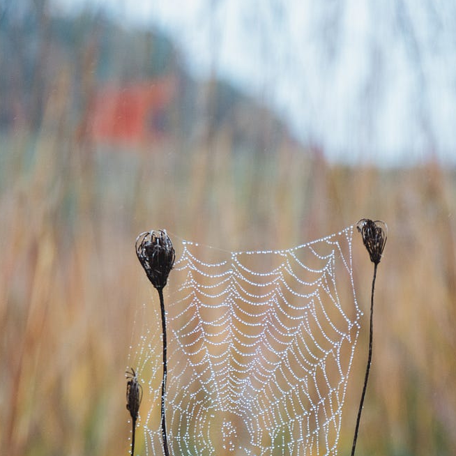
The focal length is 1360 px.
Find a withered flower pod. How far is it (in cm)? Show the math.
Position in the image: (155, 256)
Opposite edges: (151, 231), (161, 289)
Apparent size = √((161 − 151)² + (289 − 231)²) = 59 px
Physical size ≈ 3.6 cm
Depth = focal length × physical size ÷ apparent size = 1360 × 3.6 ÷ 59 = 83.0 cm
